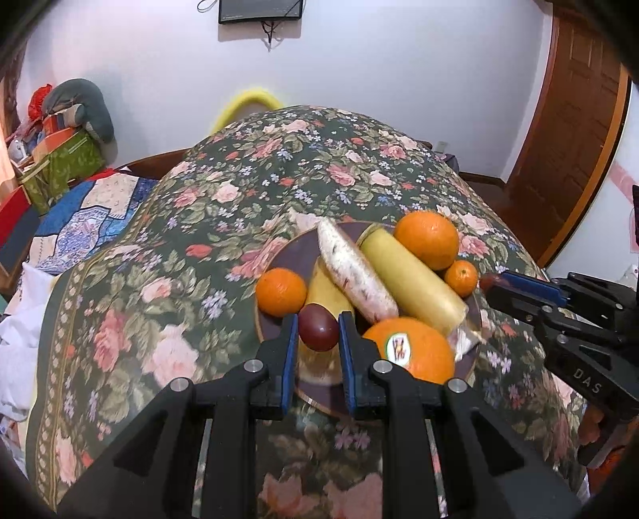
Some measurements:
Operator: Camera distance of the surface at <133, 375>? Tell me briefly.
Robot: Close to 12.2 cm.
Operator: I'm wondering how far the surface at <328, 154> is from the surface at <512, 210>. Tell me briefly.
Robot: It's about 198.0 cm.
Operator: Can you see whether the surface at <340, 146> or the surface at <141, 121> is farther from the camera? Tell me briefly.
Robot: The surface at <141, 121> is deeper.
